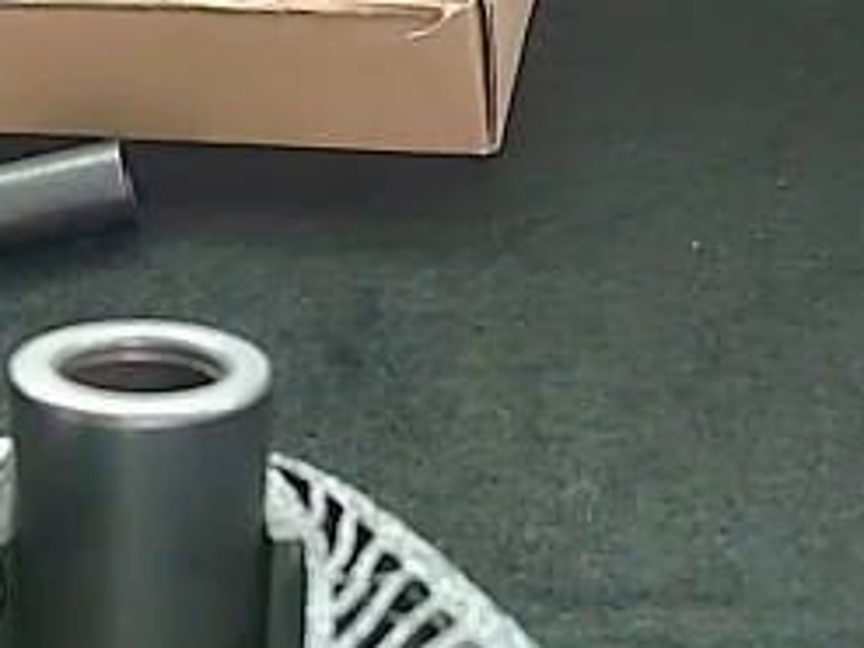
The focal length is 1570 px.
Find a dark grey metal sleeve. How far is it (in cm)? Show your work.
Position in the image: (138, 604)
Edge pixels: (12, 588), (267, 588)
Size in the image = 267 - 12 = 255 px
Real size ≈ 1.9 cm
Distance = focal length · real size / size in the image = 1570 · 1.9 / 255 = 11.7 cm
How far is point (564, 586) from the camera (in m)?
0.25
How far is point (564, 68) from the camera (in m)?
0.34
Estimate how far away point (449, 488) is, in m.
0.27
